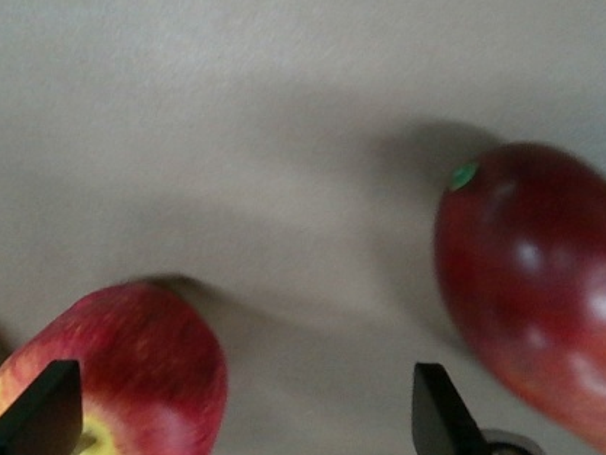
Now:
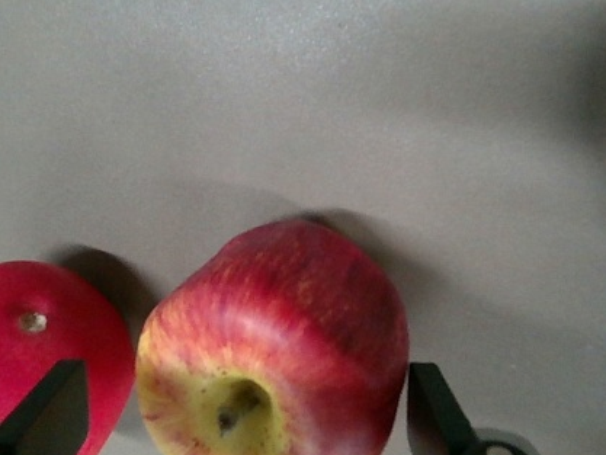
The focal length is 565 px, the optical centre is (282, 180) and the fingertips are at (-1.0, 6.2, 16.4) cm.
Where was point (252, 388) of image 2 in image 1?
[90, 429]
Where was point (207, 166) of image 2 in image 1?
[66, 228]
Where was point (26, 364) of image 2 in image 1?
out of view
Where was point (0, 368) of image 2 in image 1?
out of view
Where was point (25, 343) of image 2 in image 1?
out of view
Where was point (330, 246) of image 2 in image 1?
[167, 308]
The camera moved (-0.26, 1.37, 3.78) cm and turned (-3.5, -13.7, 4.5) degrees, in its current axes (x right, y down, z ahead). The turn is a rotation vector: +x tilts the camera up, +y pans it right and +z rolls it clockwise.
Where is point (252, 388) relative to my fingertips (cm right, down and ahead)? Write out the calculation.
Same point in image 1: (90, 429)
Lens distortion: small
Without the rotation = (90, 429) rotated by (3.5, 13.7, -4.5) degrees = (252, 387)
Disparity in y = 387 - 388 = -1 px, too small to triangulate
Depth by eye ≈ 14.2 cm
Right of the camera = (x - centre x) × depth / focal length = (252 - 282) × 14.2 / 565 = -0.8 cm
Down from the camera = (y - centre y) × depth / focal length = (388 - 180) × 14.2 / 565 = 5.2 cm
From the fingertips = (right, down, depth) - fingertips = (-0.8, 5.2, 14.2) - (-1.0, 6.2, 16.4) = (0.2, -1.0, -2.2) cm
Between the fingers? maybe
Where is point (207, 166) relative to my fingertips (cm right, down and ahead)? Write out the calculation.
Same point in image 1: (66, 228)
Lens distortion: small
Without the rotation = (66, 228) rotated by (3.5, 13.7, -4.5) degrees = (214, 202)
Disparity in y = 202 - 166 = 36 px
Pixels from centre = 202 - 180 = 22 px
Depth = (focal length × move down - pixels from centre × move ahead) / disparity = (565 × 1.37 - 22 × 3.78) / 36 = (774.05 - 83.16) / 36 = 690.89 / 36 = 19.2 cm
Right of the camera = (x - centre x) × depth / focal length = (207 - 282) × 19.2 / 565 = -2.5 cm
Down from the camera = (y - centre y) × depth / focal length = (166 - 180) × 19.2 / 565 = -0.5 cm
From the fingertips = (right, down, depth) - fingertips = (-2.5, -0.5, 19.2) - (-1.0, 6.2, 16.4) = (-1.5, -6.7, 2.8) cm
Between the fingers? no
